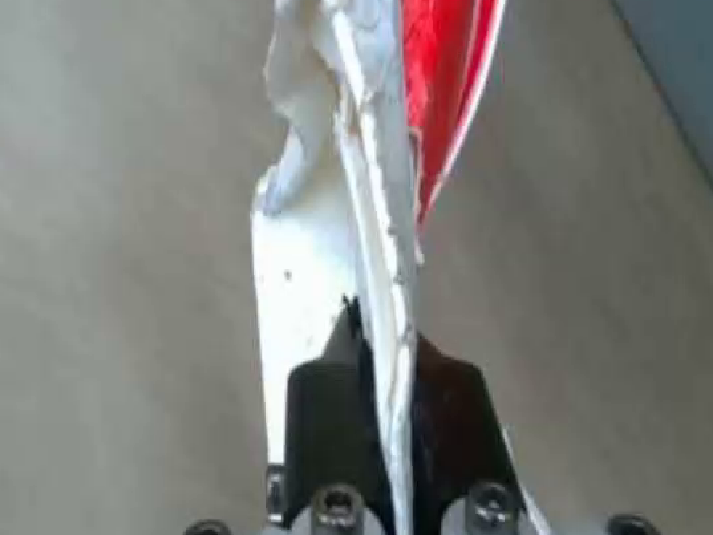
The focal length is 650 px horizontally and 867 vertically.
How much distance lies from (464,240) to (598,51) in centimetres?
10.2

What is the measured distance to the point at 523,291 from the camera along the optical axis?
27.3cm

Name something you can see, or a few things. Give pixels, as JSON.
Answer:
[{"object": "red packet", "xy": [395, 96]}]

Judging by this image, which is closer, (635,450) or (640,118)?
(635,450)

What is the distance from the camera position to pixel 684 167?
0.980 ft

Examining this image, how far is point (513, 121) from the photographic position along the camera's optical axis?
0.299 meters

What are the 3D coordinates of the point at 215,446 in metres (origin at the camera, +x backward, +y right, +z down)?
(-0.240, -0.054, 0.052)

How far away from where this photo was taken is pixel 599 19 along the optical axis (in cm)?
32.1

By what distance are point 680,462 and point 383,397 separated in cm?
19.3

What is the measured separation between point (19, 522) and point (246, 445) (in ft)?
0.284

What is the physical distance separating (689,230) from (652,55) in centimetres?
6.3

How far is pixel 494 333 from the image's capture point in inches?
10.46

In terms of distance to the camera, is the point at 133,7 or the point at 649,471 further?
the point at 133,7

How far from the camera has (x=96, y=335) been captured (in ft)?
0.820

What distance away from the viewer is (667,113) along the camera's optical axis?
30.7cm

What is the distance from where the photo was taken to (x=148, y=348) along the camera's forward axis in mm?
250

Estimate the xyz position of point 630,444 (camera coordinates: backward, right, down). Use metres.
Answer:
(-0.255, 0.107, 0.053)
